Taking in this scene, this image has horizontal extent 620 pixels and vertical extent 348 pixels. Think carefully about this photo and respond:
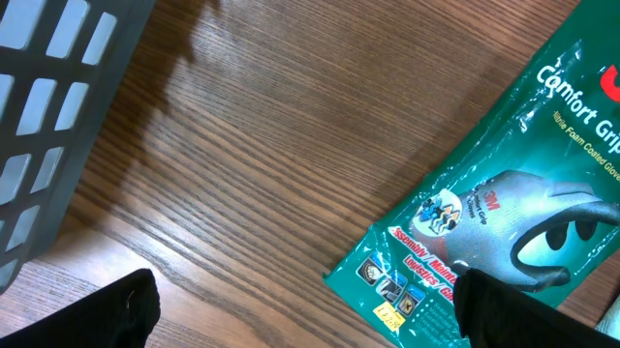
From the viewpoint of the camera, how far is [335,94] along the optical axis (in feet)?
0.66

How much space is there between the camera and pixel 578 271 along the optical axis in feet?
0.66

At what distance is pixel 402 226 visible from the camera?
0.20m

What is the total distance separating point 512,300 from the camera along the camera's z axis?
0.241 feet

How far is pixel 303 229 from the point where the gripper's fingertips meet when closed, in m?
0.12

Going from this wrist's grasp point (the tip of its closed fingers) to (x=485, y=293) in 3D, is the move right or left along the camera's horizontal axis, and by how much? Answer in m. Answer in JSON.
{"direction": "right", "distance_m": 0.048}

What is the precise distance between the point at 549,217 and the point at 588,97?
0.246ft

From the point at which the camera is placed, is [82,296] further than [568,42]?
Yes

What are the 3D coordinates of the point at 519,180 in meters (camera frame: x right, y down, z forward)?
(0.129, 0.003, 0.194)

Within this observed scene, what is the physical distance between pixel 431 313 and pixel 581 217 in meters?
0.11

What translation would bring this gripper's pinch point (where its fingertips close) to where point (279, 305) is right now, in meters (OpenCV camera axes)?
(-0.022, 0.061, 0.132)

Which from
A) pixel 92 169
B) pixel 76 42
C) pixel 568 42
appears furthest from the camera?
pixel 92 169

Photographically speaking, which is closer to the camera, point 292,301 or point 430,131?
point 430,131

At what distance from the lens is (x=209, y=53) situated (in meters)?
0.20

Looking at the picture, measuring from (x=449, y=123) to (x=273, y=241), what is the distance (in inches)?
5.58

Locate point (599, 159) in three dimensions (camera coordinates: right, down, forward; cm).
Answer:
(17.6, -0.9, 19.0)

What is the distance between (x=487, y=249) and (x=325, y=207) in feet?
0.35

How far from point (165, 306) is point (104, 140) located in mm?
125

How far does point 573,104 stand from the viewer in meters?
0.18

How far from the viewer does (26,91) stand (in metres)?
0.12

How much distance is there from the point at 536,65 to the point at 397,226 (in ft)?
0.41

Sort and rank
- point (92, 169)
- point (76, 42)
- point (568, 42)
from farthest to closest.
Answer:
point (92, 169)
point (568, 42)
point (76, 42)

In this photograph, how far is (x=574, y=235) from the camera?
199 millimetres

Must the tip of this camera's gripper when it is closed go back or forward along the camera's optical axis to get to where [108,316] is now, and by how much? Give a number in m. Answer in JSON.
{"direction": "back", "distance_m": 0.022}

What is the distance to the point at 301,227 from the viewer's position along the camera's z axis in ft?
0.71

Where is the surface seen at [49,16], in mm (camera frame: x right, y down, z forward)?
(-99, -60, 118)
